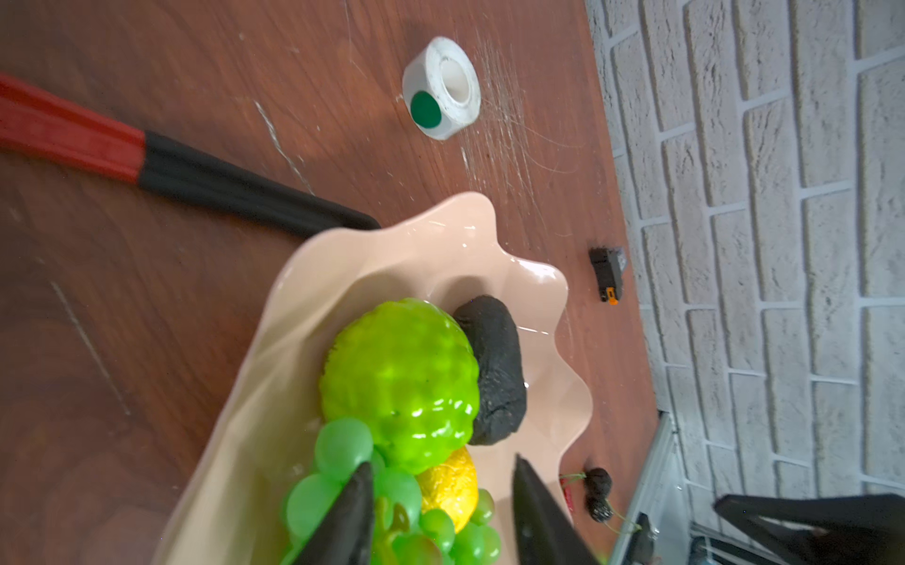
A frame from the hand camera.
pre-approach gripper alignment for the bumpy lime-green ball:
Left: 17 millimeters / up: 4 millimeters.
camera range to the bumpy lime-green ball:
128 millimeters.
